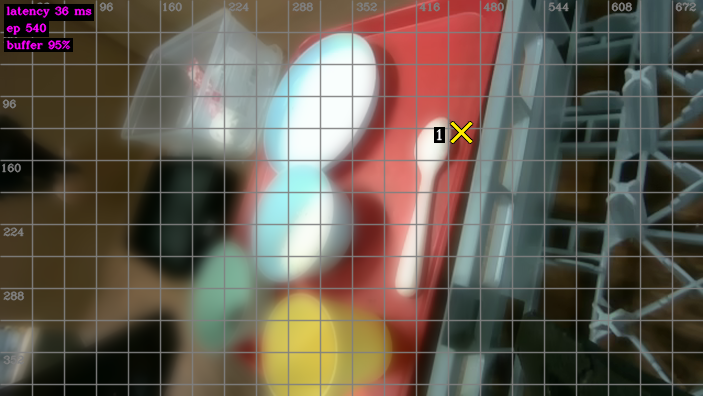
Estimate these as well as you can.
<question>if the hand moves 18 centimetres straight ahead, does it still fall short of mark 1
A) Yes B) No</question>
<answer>A)</answer>
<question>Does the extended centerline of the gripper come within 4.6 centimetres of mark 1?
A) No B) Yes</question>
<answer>A)</answer>
